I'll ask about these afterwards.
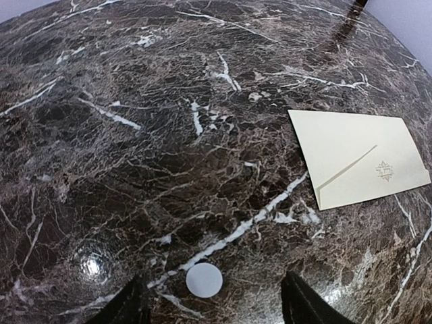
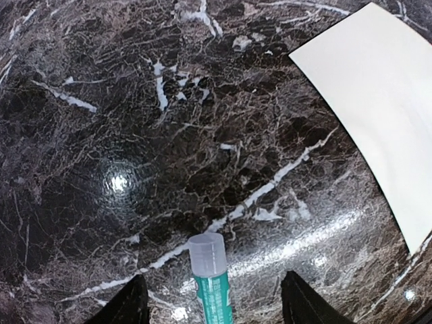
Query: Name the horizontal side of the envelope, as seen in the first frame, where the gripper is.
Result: left
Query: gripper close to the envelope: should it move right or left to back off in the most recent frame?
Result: left
